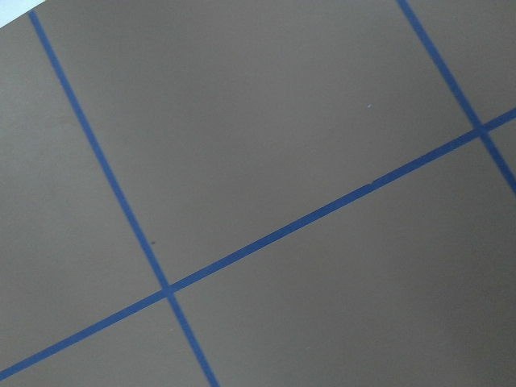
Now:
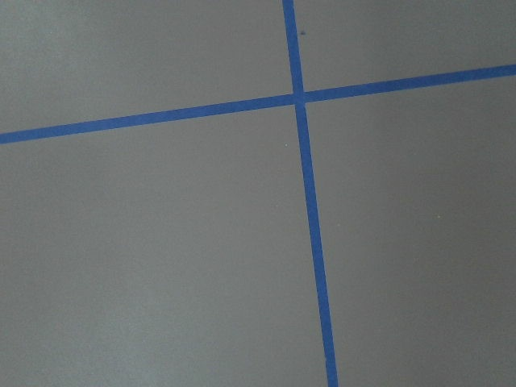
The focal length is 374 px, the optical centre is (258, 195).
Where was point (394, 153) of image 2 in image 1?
[255, 308]
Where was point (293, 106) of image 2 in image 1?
[165, 299]
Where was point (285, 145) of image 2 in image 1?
[170, 331]
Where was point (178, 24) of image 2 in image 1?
[63, 267]
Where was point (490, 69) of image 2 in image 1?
[301, 219]
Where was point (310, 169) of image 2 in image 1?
[195, 343]
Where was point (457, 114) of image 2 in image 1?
[290, 261]
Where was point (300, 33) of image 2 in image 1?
[151, 243]
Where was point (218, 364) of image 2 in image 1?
out of view
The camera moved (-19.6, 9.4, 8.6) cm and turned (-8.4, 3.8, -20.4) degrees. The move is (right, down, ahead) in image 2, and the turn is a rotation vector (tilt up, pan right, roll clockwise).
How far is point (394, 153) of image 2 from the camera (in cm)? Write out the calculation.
Match in image 1: (255, 308)
Lens distortion: small
With the camera's turn undone = (255, 308) rotated by (8.4, -3.8, 20.4) degrees = (202, 240)
Disparity in x = 202 - 394 = -192 px
Pixels from centre = 202 - 258 = -56 px
Depth = (focal length × move right - pixels from centre × move ahead) / disparity = (374 × (-19.6) - (-56) × 8.6) / (-192) = (-7330.4 - (-481.6)) / (-192) = -6848.8 / (-192) = 35.7 cm
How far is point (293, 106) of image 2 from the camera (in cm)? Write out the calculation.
Match in image 1: (165, 299)
Lens distortion: small
With the camera's turn undone = (165, 299) rotated by (8.4, -3.8, 20.4) degrees = (120, 202)
Disparity in x = 120 - 293 = -173 px
Pixels from centre = 120 - 258 = -138 px
Depth = (focal length × move right - pixels from centre × move ahead) / disparity = (374 × (-19.6) - (-138) × 8.6) / (-173) = (-7330.4 - (-1186.8)) / (-173) = -6143.6 / (-173) = 35.5 cm
